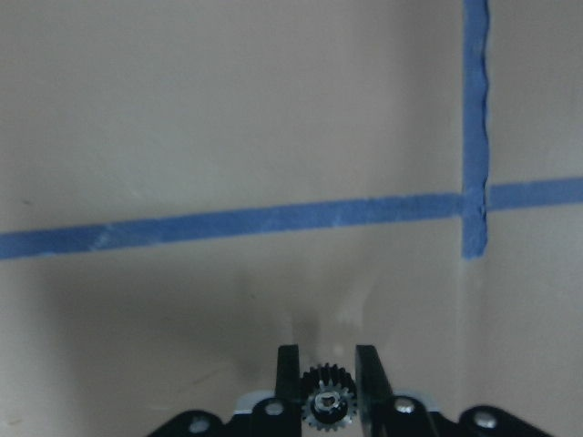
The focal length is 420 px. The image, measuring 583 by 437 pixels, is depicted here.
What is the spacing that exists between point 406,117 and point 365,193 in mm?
35

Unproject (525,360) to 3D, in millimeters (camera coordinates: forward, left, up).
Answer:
(197, -108, -66)

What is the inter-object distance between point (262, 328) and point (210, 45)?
122 millimetres

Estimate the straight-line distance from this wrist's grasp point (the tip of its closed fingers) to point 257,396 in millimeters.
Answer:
50

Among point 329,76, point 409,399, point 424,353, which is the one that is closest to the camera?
point 409,399

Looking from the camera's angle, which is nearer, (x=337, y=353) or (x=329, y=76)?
(x=329, y=76)

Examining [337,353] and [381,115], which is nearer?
[381,115]

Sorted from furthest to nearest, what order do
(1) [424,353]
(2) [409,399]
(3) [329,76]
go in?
(1) [424,353] → (3) [329,76] → (2) [409,399]

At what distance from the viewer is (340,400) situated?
15.9cm

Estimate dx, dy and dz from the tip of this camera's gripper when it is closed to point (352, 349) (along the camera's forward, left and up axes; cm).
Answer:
(3.4, -1.5, -0.2)

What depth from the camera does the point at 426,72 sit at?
6.70 inches

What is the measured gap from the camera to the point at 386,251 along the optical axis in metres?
0.18

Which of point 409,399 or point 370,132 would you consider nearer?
point 409,399

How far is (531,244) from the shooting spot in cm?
18.6

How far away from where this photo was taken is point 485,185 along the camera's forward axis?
7.09 inches

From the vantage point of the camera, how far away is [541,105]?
6.91 inches

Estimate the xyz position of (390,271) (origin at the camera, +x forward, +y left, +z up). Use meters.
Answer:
(0.185, -0.042, -0.023)

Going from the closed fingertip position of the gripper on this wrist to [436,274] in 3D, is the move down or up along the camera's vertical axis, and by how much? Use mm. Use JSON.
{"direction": "up", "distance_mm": 34}

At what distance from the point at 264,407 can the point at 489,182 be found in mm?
131

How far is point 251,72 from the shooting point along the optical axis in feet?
0.56

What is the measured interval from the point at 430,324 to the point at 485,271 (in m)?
0.03

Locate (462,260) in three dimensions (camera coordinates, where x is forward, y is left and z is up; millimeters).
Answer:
(185, -74, -18)

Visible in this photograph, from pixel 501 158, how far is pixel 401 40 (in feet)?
0.21

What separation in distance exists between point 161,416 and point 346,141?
15.1cm

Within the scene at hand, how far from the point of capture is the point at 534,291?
0.624 ft

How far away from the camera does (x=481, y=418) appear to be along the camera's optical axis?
0.10 m

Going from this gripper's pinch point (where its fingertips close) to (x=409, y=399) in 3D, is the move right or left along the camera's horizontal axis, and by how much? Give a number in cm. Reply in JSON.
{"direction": "right", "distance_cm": 1.9}
